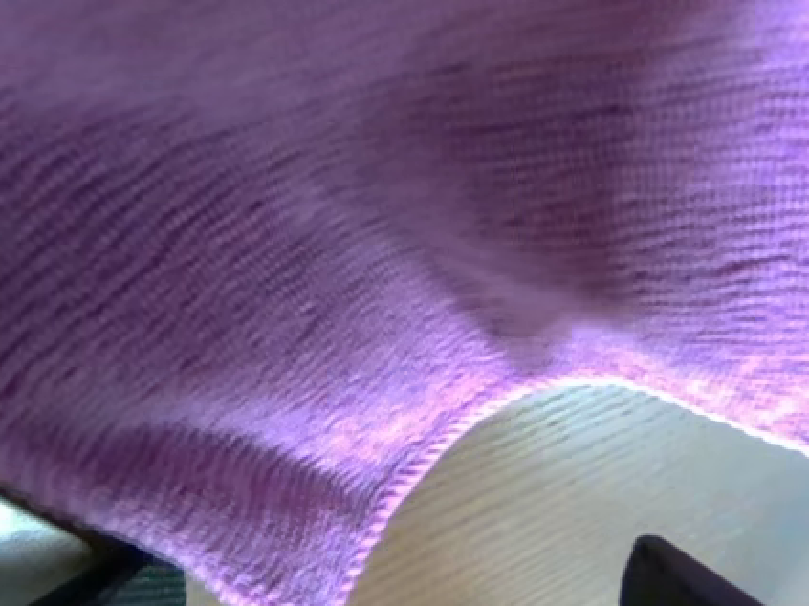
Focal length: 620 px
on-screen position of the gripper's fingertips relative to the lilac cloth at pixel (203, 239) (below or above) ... Below.
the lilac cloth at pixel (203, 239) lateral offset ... Left 2.2 cm.
